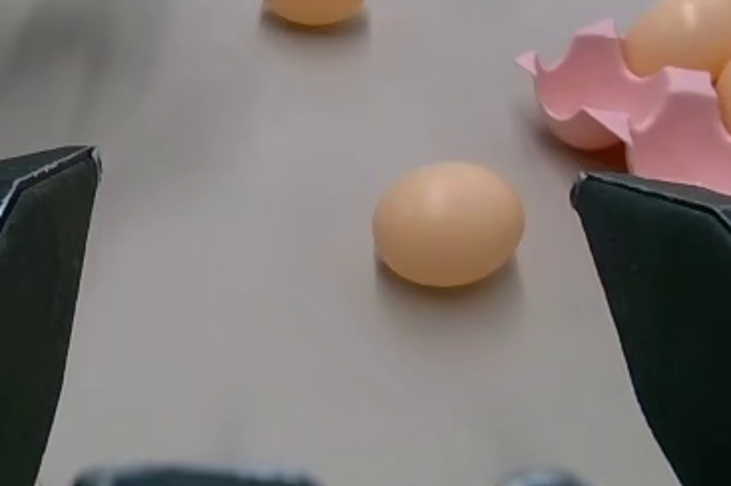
the smooth tan egg at 447,224 width, estimated:
4.6 cm
the pink moulded egg carton at 674,108 range from camera:
28.6 cm
the pink moulded egg carton at 674,108 / the smooth tan egg at 447,224 distance:
11.2 cm
